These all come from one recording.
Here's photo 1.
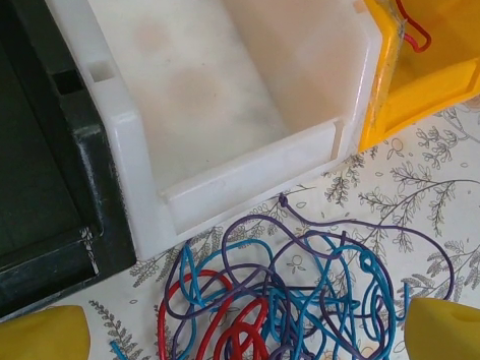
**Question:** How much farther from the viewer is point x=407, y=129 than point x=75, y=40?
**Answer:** 0.150 metres.

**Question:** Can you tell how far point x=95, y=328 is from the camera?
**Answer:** 0.170 metres.

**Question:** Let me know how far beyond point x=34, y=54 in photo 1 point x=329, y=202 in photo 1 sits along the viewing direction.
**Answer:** 0.114 metres.

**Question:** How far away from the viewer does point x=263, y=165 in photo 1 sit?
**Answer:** 0.171 metres.

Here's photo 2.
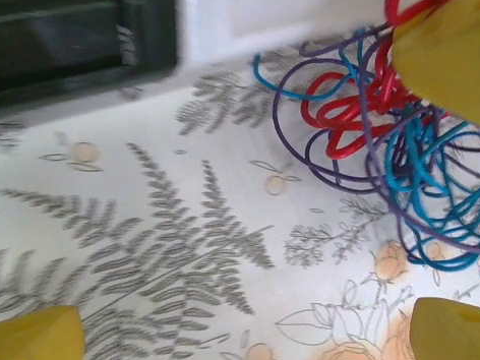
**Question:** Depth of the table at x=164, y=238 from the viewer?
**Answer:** 0.143 metres.

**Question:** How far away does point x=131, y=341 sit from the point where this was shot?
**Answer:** 0.136 metres.

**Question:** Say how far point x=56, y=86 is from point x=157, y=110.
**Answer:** 0.050 metres.

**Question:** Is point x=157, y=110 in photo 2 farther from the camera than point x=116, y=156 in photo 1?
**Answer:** Yes.

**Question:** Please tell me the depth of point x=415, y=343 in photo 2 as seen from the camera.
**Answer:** 0.093 metres.

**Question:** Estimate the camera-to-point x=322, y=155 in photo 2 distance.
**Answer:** 0.170 metres.

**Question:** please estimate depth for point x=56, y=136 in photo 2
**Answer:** 0.133 metres.

